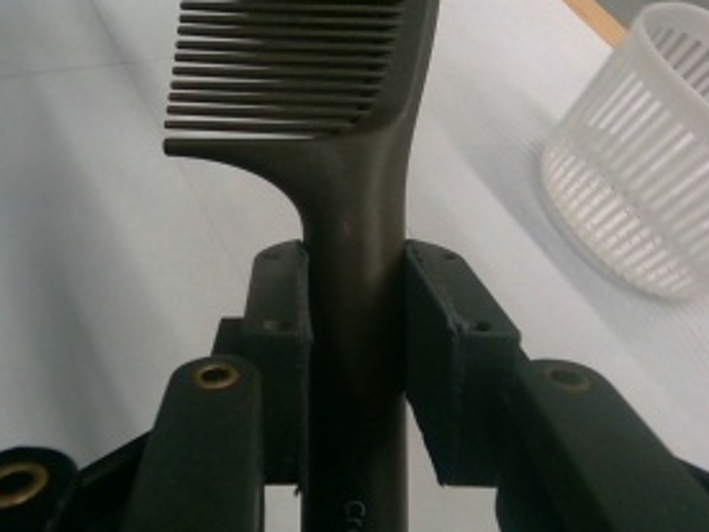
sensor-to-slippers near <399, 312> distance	No slippers in view
dark comb position in the image	<324, 109>
farther from lens, point <1, 402> or point <548, 250>	Point <548, 250>
depth at point <551, 389>	3 inches
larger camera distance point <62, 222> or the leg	No leg visible
depth to the white basket	10 inches
